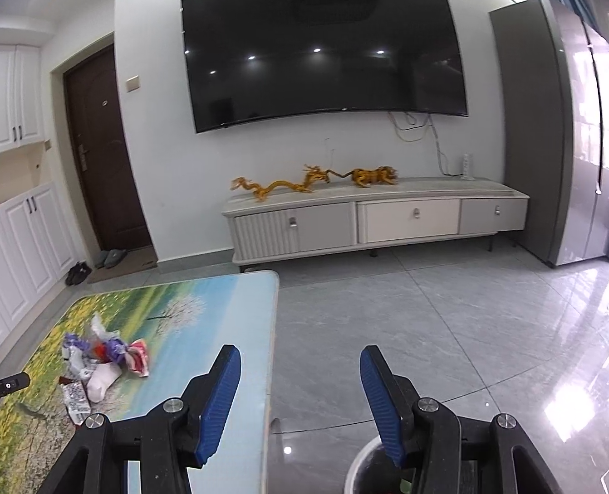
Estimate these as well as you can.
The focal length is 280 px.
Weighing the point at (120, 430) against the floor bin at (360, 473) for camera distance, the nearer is the point at (120, 430).
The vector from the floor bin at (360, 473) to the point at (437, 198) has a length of 1.3 m.
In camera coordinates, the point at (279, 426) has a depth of 0.7 m.
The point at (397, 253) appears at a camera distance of 1.6 m.
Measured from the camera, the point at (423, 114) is 1.4 m away.
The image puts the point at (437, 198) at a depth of 1.3 m.
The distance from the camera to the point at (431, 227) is 1.4 m.
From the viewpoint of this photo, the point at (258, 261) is 1.4 m away.
